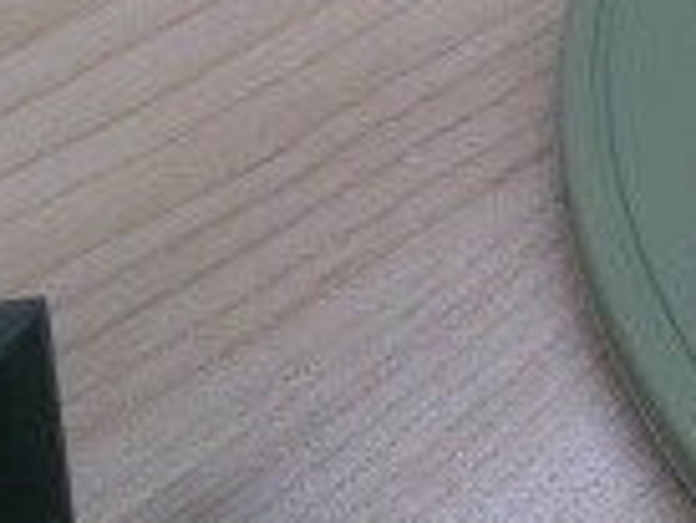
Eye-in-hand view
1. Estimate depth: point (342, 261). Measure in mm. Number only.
128
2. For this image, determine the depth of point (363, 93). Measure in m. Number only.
0.139
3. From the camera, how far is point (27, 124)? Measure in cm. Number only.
14.4
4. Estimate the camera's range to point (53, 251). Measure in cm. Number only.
13.4
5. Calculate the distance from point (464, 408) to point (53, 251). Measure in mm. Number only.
52
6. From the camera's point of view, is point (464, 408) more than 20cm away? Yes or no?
No
